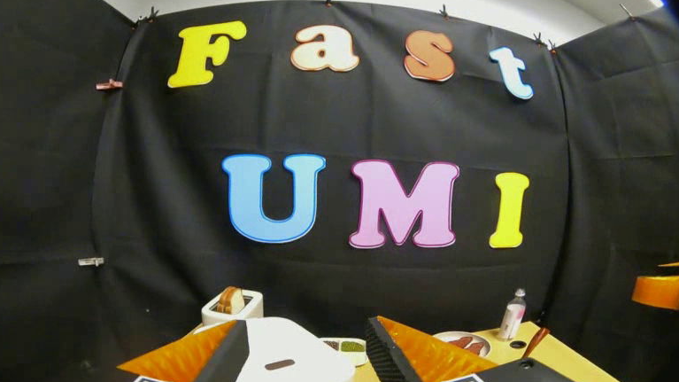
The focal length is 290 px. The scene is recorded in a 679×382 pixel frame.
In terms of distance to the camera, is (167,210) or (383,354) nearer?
(383,354)

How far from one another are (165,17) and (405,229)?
1394mm

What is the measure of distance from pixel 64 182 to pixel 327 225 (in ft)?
2.973

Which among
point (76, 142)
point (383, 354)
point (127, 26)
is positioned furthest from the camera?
point (127, 26)

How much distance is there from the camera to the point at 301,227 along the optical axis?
864 millimetres

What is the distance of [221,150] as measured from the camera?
0.852 metres

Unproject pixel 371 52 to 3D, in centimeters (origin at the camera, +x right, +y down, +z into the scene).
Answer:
(12.8, -55.4, 89.5)

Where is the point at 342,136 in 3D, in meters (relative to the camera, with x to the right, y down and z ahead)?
(0.011, -0.196, 0.891)

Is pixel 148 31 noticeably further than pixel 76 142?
Yes

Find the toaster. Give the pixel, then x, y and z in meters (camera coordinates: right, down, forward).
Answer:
(243, 312), at (-0.231, 0.346, 0.616)

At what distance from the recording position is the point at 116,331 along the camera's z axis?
69.9cm

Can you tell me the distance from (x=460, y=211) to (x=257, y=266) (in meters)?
0.680

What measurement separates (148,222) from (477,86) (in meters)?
1.287

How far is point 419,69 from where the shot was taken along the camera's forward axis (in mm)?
895

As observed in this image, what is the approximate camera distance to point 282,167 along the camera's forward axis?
2.858 feet

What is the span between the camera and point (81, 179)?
2.186 feet

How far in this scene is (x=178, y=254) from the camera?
0.821 m

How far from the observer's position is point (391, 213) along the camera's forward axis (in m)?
0.862
